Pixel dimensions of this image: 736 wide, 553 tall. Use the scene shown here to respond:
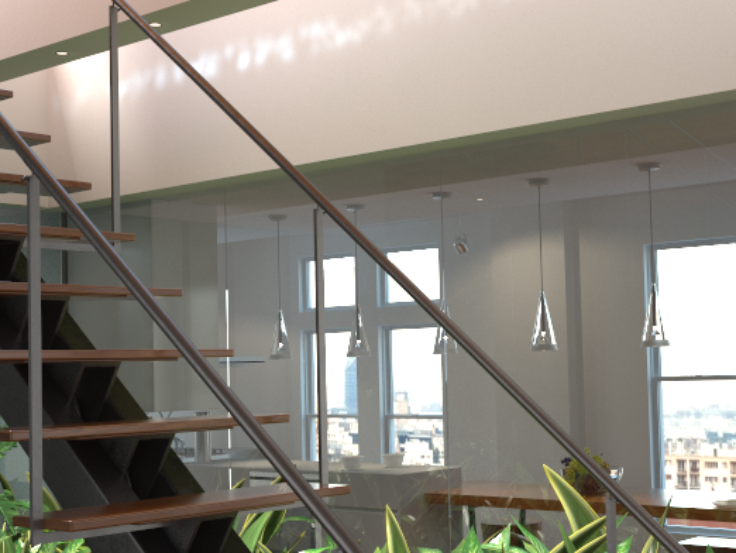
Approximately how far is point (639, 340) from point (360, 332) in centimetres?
124

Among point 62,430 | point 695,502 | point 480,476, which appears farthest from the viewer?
point 480,476

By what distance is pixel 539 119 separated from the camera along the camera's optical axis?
4.20 metres

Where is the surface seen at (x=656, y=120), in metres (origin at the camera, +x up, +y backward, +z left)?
(0.51, -4.06, -0.94)

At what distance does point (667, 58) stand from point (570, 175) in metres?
0.57

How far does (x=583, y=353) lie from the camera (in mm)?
4214

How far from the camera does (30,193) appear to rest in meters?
2.46

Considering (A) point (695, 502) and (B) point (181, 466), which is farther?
(A) point (695, 502)

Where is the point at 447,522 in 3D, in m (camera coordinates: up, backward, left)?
(-0.91, -4.57, -0.29)

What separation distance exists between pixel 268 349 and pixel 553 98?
1748mm

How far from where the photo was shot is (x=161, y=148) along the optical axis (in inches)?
218

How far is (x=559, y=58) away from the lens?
4151 millimetres

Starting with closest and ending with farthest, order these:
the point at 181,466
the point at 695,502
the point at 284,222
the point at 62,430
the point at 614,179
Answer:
the point at 62,430, the point at 181,466, the point at 695,502, the point at 614,179, the point at 284,222

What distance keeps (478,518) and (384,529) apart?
0.46 metres

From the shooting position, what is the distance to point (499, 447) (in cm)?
443

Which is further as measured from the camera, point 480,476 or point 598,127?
point 480,476

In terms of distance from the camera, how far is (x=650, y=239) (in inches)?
160

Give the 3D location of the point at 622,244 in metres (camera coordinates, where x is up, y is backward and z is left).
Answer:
(0.11, -4.13, -0.85)

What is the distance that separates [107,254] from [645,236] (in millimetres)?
2264

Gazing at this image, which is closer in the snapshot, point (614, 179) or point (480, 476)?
point (614, 179)

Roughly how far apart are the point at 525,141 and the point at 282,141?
1.09m

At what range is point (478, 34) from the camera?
438cm

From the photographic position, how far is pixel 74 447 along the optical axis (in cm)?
280
